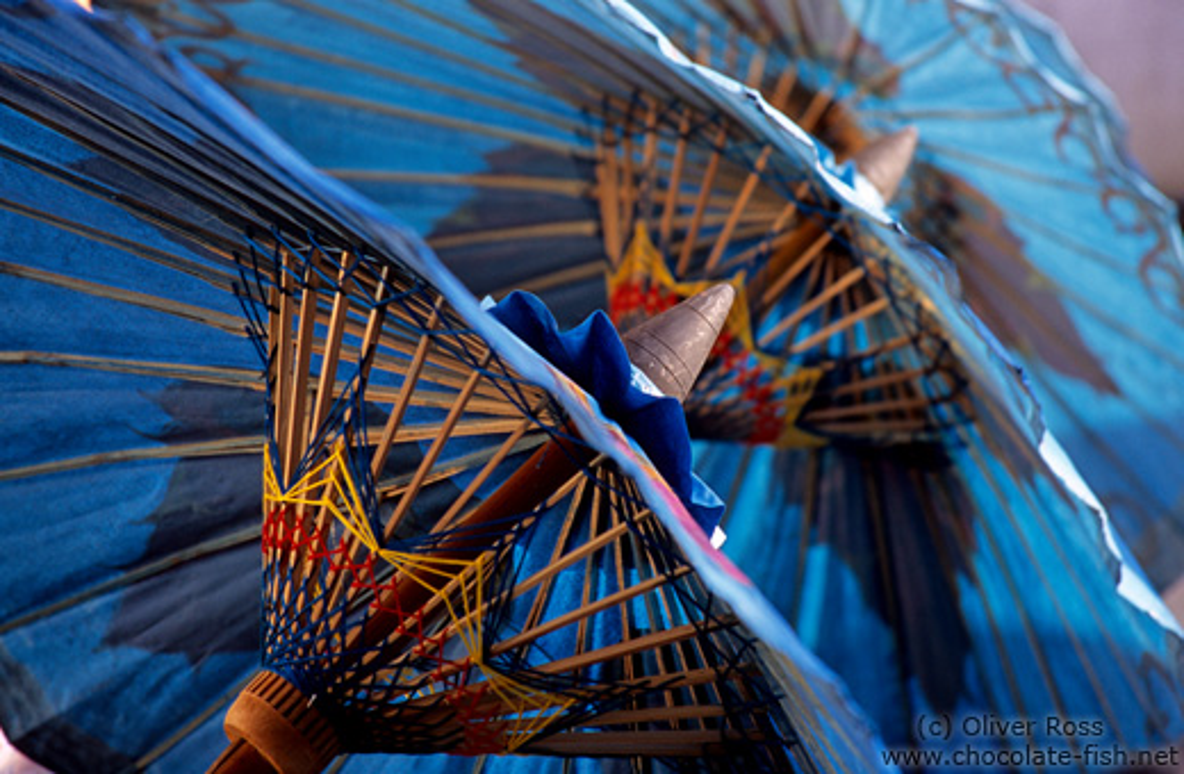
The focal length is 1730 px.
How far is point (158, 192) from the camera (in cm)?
72.1
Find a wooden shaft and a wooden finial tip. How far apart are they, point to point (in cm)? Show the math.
Wooden shaft: at (488, 511), depth ~ 71.5 cm
Wooden finial tip: at (679, 340), depth ~ 74.0 cm
Offset across the image ~ 10.7 cm
Depth offset = 74.0 - 71.5 = 2.5 cm
Distance = sqrt(offset across the image**2 + depth offset**2) = sqrt(10.7**2 + 2.5**2) = 11.0 cm
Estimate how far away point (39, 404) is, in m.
0.801
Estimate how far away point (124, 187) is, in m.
0.726
